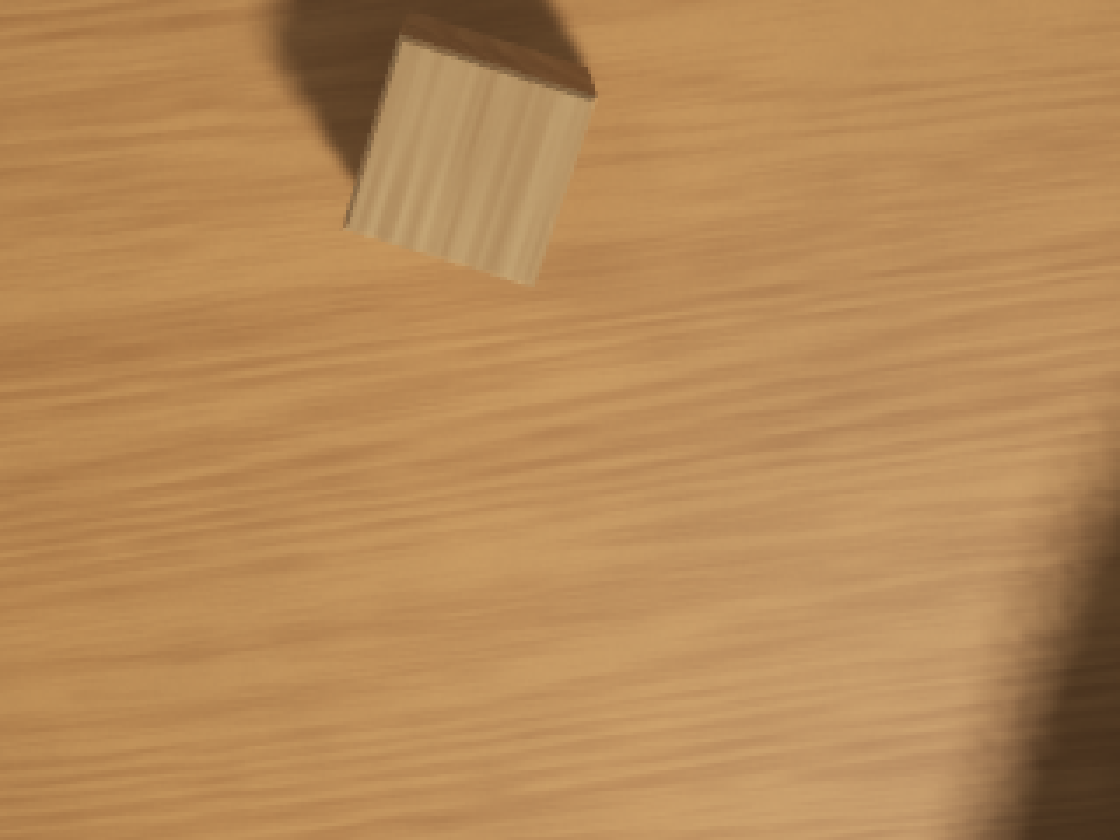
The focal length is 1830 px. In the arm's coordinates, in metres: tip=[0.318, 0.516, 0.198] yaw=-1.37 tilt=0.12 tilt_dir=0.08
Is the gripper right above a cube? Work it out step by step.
Cube: at (470, 148)
Where the gripper would land: (519, 258)
Gap right in the picture ≈ -0.005 m
Gap up in the picture ≈ 0.018 m
Picture right, in the arm's axes = (cos(yaw), sin(yaw)) = (cos(-1.37), sin(-1.37)) = (0.199, -0.980)
Picture up, in the arm's axes = (-sin(yaw), cos(yaw)) = (0.980, 0.199)
Move = gap right * picture right + gap up * picture up = -0.005 * (0.199, -0.980) + 0.018 * (0.980, 0.199) = (0.017, 0.008) m
Target = tip + move = (0.318, 0.516) + (0.017, 0.008) = (0.335, 0.524) m
Distance to move = sqrt(0.017^2 + 0.008^2) = 0.019 m
Lined up (within 0.02 m)? 0.019 < 0.02, so yes
